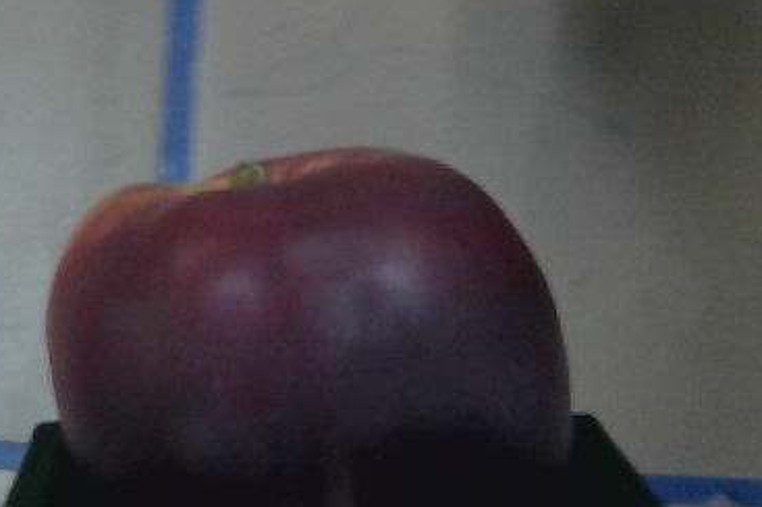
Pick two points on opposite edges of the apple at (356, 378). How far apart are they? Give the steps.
Physical span ≈ 8.3 cm
Edge pixels: (52, 378), (567, 378)
Span in pixels = 567 - 52 = 515 px
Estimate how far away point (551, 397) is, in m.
0.149
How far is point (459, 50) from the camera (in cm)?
28.3
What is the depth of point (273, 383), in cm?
13.9
